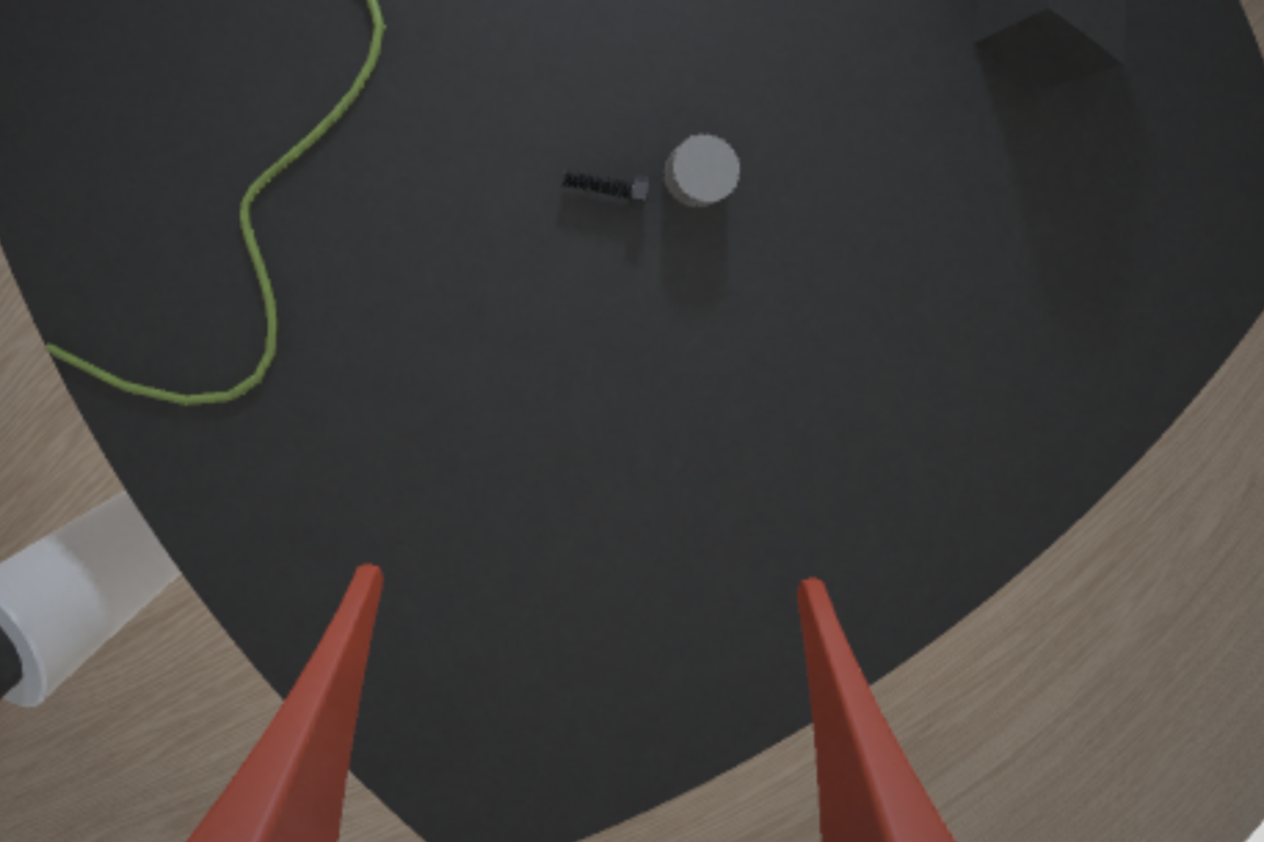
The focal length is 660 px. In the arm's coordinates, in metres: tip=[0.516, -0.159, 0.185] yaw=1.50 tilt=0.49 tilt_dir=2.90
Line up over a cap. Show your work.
Cap: pixel (702, 169)
Going straight down, the gripper lands at: (560, 396)
Offset right in the image ≈ 0.055 m
Offset up in the image ≈ 0.098 m
Image right, in the arm's axes = (cos(yaw), sin(yaw)) = (cos(1.50), sin(1.50)) = (0.071, 0.997)
Image up, in the arm's axes = (-sin(yaw), cos(yaw)) = (-0.997, 0.071)
Move = offset right · image right + offset up · image up = 0.055 · (0.071, 0.997) + 0.098 · (-0.997, 0.071) = (-0.094, 0.062) m
Goal = tip + move = (0.516, -0.159) + (-0.094, 0.062) = (0.422, -0.097) m
Length of the move = √((-0.094)² + 0.062²) = 0.113 m
Already lined up (within 0.02 m)? 0.113 ≥ 0.02, so no
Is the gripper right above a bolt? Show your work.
Bolt: pixel (611, 186)
Going straight down, the gripper lands at: (560, 396)
Offset right in the image ≈ 0.019 m
Offset up in the image ≈ 0.091 m
Image right, in the arm's axes = (cos(yaw), sin(yaw)) = (cos(1.50), sin(1.50)) = (0.071, 0.997)
Image up, in the arm's axes = (-sin(yaw), cos(yaw)) = (-0.997, 0.071)
Move = offset right · image right + offset up · image up = 0.019 · (0.071, 0.997) + 0.091 · (-0.997, 0.071) = (-0.089, 0.025) m
Goal = tip + move = (0.516, -0.159) + (-0.089, 0.025) = (0.427, -0.134) m
Length of the move = √((-0.089)² + 0.025²) = 0.092 m
Lined up (within 0.02 m)? 0.092 ≥ 0.02, so no
